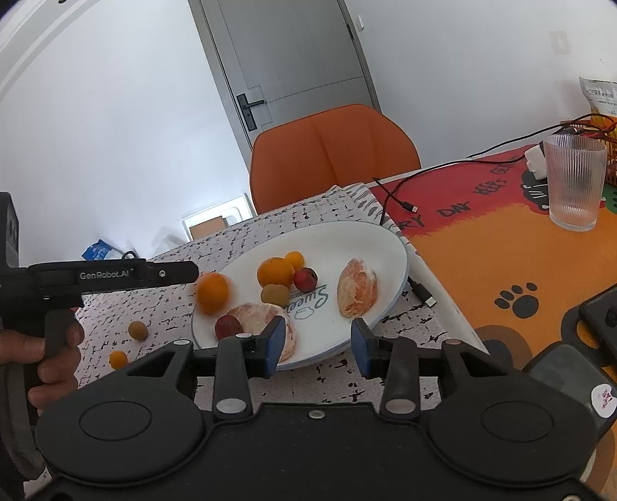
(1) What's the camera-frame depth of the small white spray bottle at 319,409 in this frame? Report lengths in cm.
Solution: small white spray bottle not visible
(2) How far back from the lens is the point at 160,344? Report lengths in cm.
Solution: 29.2
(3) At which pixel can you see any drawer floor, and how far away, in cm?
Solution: can't see any drawer floor
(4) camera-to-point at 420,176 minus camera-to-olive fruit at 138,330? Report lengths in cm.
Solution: 21.1
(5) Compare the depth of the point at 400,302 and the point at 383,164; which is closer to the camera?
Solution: point at 400,302
